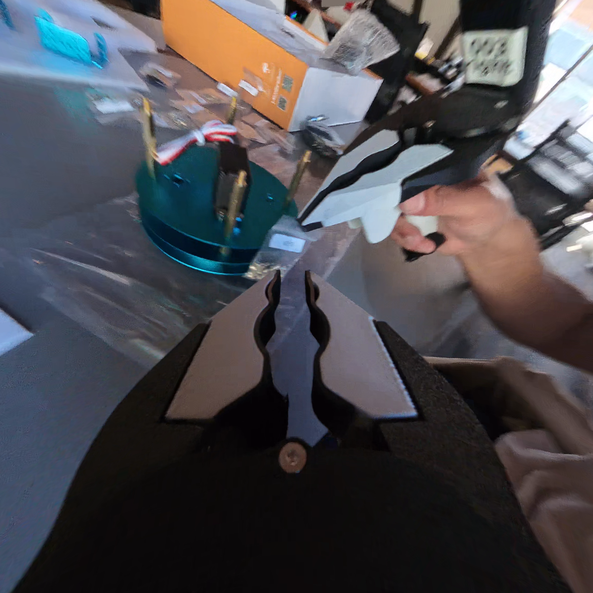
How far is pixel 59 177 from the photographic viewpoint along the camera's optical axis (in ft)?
0.631

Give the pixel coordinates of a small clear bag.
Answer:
(282, 247)

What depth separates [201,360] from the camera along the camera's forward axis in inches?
3.09

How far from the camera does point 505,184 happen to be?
1714 millimetres

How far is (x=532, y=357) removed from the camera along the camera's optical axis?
1.537m

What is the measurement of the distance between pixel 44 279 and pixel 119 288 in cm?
3.7

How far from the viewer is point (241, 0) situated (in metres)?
0.491

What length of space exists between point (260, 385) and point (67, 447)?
0.109 m

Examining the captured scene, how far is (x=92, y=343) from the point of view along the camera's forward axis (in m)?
0.138

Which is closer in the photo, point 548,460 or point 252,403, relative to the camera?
point 252,403

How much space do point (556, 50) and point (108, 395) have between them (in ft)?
22.566

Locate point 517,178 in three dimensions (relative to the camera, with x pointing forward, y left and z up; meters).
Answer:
(1.660, -1.472, 0.790)

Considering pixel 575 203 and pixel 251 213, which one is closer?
pixel 251 213

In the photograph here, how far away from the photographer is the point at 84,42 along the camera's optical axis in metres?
0.277

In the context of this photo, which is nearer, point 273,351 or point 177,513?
point 177,513

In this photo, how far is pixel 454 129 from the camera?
0.520 feet

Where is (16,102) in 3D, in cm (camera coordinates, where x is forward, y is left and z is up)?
(22.1, 24.9, 17.3)

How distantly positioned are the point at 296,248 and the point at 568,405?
0.505 metres
